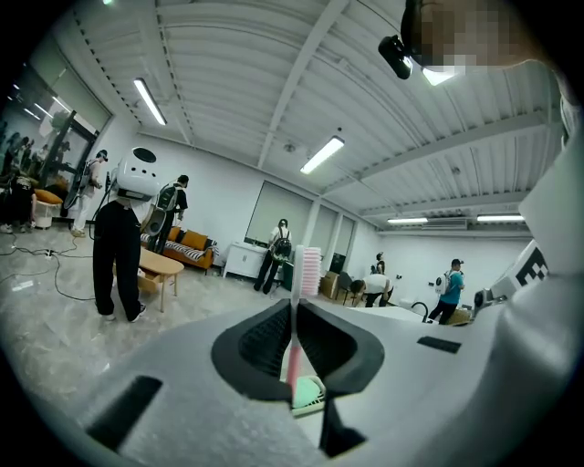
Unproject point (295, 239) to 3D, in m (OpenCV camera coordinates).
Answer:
(0.096, 0.197, 4.064)

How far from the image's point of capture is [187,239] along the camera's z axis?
8.653ft

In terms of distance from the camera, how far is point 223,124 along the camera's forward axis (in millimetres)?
2139

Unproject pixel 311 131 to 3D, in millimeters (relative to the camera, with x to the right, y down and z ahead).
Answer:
(324, -1670, 1963)

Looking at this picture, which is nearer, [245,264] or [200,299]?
[200,299]

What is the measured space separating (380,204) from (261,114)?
3741mm

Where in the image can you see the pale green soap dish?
(308, 394)

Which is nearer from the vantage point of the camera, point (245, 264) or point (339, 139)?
point (339, 139)

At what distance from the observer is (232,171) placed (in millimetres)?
3285

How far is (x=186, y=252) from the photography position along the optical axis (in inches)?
92.13

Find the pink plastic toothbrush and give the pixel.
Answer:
(307, 271)

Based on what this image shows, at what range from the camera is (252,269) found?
2.978 metres

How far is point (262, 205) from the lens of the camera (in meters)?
3.674

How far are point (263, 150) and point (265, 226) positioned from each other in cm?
193.5

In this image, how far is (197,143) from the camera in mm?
2705

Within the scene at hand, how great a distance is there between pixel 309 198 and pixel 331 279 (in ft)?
8.066

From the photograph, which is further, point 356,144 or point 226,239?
point 226,239

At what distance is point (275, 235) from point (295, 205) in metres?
1.668

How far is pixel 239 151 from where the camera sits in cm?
303.9
